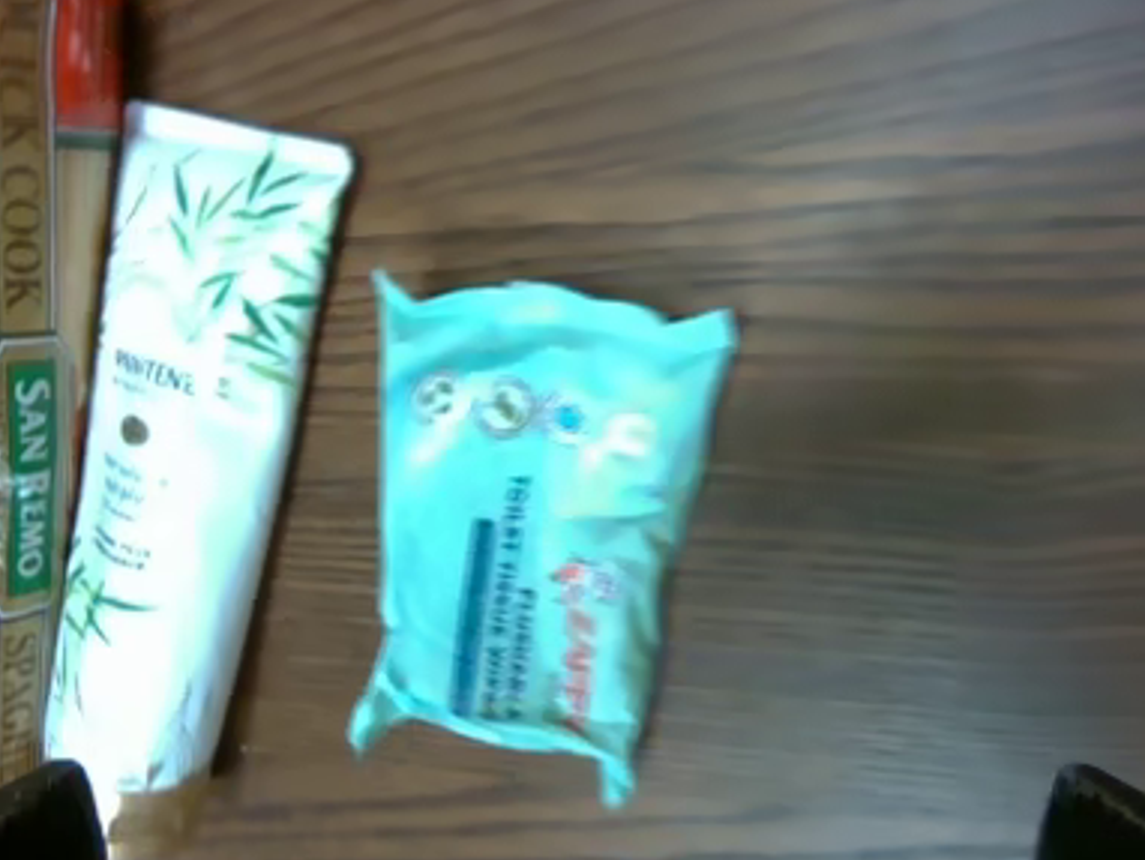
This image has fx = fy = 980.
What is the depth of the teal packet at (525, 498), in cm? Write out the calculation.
Real size: about 12.1 cm
Edge pixels: (486, 742), (559, 290)
Apparent size = sqrt((559 - 486)^2 + (742 - 290)^2) = 458 px
Depth = focal length * real size / apparent size = 980 * 12.1 / 458 = 25.9 cm
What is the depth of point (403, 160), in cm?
25.2
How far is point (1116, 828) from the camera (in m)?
0.082
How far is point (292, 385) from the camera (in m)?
0.266
